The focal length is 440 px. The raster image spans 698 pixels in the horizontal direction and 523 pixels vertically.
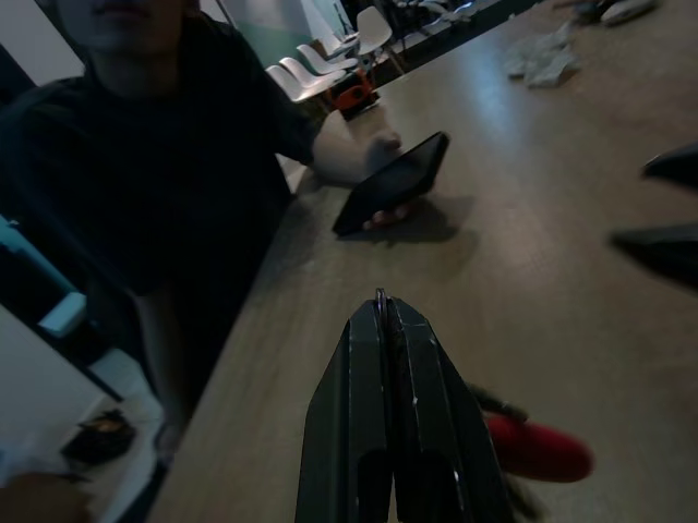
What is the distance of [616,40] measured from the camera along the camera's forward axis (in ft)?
1.84

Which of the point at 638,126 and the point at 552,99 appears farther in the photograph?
the point at 552,99

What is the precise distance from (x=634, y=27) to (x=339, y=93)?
529 mm

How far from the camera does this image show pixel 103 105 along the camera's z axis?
20.74 inches

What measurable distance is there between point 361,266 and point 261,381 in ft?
0.49

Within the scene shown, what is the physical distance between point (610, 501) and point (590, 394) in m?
0.05

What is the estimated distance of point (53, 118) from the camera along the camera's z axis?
0.49 meters

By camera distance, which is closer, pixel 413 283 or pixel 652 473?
pixel 652 473

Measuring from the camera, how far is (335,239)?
1.684ft

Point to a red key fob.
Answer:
[540,452]

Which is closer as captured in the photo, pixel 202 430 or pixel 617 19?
pixel 202 430

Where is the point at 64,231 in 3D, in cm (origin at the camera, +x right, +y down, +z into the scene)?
(-34.4, -4.2, 52.1)

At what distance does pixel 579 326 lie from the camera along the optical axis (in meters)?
0.26

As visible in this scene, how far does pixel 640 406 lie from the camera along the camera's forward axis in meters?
0.21

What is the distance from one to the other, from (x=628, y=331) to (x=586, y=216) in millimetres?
119

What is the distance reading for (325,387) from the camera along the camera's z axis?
0.08m

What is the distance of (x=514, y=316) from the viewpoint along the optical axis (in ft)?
0.94

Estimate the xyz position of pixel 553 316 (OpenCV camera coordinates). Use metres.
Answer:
(0.126, 0.031, 0.270)
